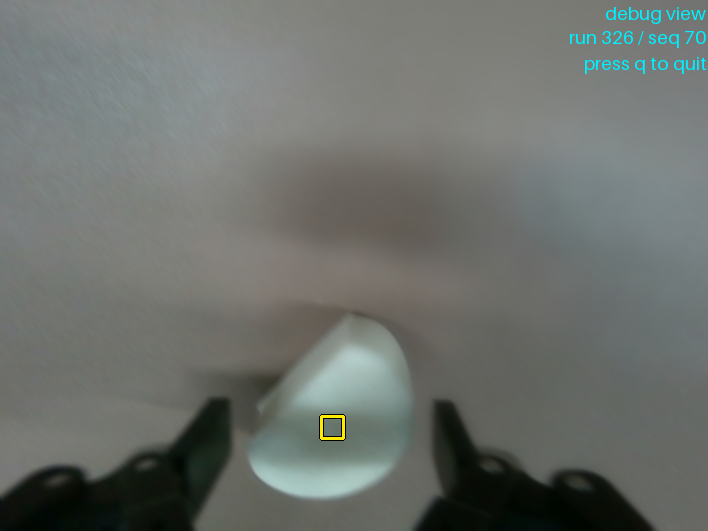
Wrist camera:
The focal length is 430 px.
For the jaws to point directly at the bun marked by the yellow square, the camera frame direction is up.
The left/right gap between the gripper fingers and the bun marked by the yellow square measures 0.2 cm to the right.
